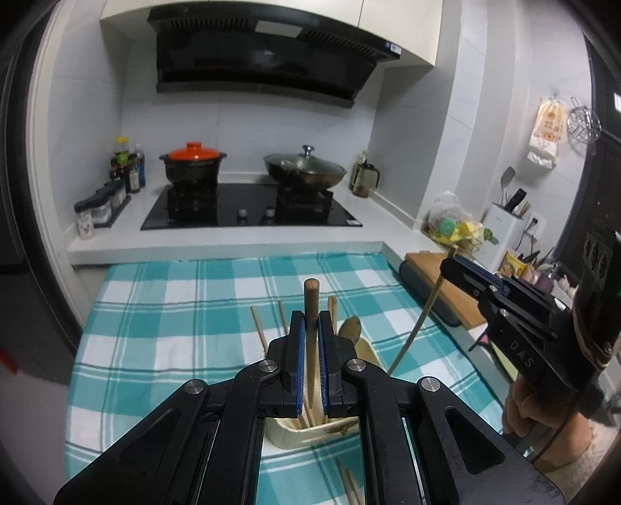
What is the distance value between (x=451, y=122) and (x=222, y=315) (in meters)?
1.008

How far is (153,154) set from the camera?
33.70 inches

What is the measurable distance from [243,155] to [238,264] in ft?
2.117

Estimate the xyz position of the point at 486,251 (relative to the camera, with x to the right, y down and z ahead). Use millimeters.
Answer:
(722, -25, 777)

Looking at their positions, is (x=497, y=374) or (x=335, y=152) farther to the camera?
(x=335, y=152)

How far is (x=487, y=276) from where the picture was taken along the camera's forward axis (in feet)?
0.433

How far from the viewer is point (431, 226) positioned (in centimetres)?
88.6

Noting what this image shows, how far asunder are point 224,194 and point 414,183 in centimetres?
78.4

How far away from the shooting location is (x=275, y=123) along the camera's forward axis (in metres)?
0.986

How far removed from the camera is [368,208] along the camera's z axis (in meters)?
1.051

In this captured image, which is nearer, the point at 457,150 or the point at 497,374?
the point at 497,374

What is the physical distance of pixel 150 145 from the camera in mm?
826

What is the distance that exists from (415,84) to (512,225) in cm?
72.3

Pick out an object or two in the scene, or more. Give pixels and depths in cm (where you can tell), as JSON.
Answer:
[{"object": "woven checked cloth", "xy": [175, 311], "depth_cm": 45.6}, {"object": "glossy black glass hob", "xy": [252, 210]}]

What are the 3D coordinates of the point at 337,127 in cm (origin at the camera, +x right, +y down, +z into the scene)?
(14.7, -65.4, 108.3)

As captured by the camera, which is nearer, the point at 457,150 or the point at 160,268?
the point at 160,268

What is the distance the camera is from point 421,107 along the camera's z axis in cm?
79.0

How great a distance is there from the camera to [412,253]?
70.3 centimetres
